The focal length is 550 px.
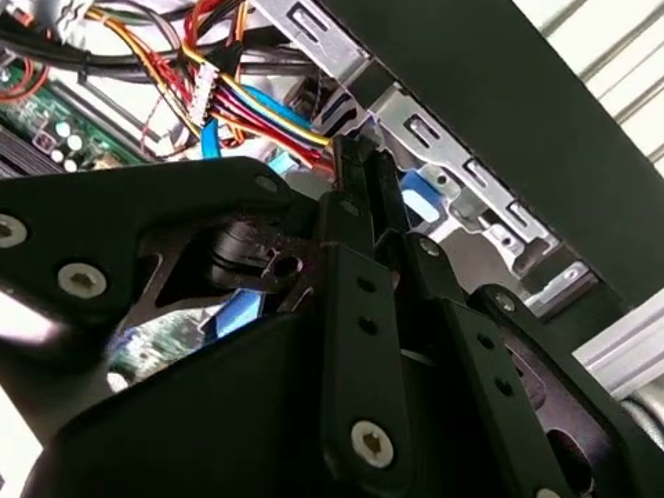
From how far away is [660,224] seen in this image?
7.06 inches

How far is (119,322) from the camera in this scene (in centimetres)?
7.1

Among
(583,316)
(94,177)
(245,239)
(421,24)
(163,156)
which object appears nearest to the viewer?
(94,177)

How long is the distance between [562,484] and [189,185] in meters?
0.075

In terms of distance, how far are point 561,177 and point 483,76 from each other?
42 millimetres

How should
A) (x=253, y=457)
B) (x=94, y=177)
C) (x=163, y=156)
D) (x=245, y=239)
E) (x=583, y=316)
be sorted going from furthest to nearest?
(x=163, y=156) > (x=583, y=316) > (x=245, y=239) > (x=94, y=177) > (x=253, y=457)

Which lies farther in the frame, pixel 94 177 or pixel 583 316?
pixel 583 316

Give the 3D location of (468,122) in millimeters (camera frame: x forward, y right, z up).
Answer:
(159, 40, 37)

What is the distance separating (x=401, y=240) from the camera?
0.131m

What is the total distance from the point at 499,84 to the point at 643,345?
14.67 inches

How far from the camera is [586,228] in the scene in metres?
0.179

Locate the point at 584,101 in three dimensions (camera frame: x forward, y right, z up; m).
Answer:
(0.157, 0.073, 0.043)

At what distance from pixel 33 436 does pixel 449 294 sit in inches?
3.10

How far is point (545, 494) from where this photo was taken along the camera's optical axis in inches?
2.78

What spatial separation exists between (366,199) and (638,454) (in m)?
0.076

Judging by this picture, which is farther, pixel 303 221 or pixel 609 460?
pixel 303 221

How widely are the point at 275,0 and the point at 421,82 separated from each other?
46 mm

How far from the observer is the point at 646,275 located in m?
0.189

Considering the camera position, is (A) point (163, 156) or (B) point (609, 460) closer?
(B) point (609, 460)

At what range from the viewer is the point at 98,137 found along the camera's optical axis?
31.6cm

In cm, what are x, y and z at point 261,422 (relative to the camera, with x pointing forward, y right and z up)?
(7.0, -0.9, -2.2)

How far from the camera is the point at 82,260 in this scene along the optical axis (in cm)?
7.3

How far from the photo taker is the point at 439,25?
144mm
